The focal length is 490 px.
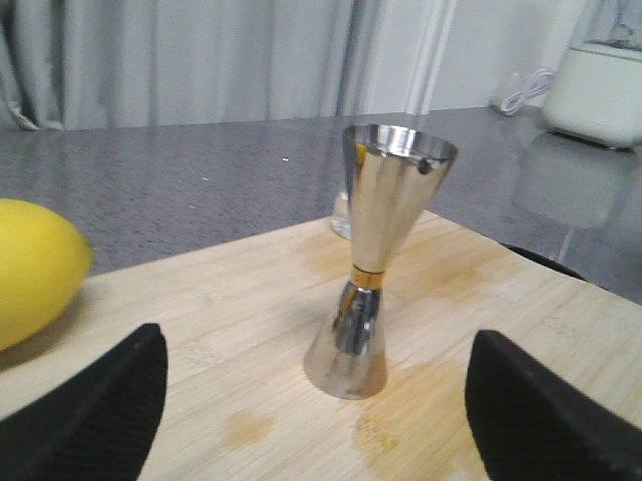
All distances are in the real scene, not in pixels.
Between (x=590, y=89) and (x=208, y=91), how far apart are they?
73.7 centimetres

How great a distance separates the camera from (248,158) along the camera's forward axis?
1.896ft

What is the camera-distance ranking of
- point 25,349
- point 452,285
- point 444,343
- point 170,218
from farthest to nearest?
point 170,218, point 452,285, point 444,343, point 25,349

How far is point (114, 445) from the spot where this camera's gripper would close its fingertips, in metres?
0.046

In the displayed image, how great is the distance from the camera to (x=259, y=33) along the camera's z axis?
2.295 ft

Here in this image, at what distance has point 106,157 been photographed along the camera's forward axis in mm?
505

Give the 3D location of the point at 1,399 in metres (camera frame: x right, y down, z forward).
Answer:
(-0.123, 0.069, 0.191)

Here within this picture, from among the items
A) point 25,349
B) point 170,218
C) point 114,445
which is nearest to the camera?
point 114,445

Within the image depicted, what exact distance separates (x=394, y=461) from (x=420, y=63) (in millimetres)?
886

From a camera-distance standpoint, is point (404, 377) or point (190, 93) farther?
point (190, 93)

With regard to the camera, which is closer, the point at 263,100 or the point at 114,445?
the point at 114,445

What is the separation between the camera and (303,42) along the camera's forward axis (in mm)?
768

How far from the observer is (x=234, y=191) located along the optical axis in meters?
0.475

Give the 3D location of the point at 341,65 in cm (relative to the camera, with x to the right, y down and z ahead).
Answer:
(3.4, -26.3, 84.3)

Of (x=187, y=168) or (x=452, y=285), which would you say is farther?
(x=187, y=168)

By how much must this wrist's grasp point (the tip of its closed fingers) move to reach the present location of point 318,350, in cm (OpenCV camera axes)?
(-0.1, 2.8, 11.5)

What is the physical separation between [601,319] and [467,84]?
2.971 ft

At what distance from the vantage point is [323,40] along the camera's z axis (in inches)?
30.82

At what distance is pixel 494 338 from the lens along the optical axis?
11.0cm

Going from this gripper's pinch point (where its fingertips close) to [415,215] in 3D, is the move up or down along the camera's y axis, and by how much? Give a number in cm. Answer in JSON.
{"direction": "up", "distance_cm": 3.5}

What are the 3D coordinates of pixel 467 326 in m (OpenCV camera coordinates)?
(0.085, 0.062, 0.290)

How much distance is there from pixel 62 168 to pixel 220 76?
0.946 ft

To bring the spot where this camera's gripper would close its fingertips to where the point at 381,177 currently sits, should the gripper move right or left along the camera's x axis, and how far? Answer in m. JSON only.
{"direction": "right", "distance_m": 0.022}

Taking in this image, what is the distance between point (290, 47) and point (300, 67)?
3.5 centimetres

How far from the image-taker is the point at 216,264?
31.1 cm

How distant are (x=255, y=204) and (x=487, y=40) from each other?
869mm

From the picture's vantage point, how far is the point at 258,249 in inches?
13.29
